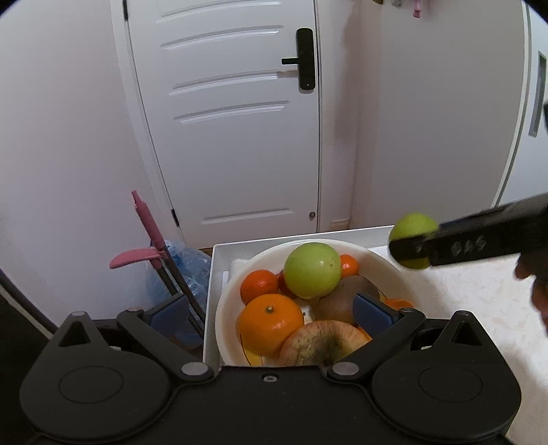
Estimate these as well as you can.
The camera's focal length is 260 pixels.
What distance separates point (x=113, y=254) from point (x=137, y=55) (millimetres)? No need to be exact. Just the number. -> 848
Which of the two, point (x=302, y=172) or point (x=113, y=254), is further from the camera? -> point (x=302, y=172)
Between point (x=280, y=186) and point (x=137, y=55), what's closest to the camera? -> point (x=137, y=55)
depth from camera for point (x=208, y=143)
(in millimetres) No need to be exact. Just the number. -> 1090
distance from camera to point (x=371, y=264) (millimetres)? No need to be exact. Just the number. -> 268
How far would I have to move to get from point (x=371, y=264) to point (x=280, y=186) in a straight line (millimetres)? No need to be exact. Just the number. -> 1020
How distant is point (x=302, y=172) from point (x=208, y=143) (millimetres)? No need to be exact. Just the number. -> 461
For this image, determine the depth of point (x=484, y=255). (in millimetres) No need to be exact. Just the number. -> 102
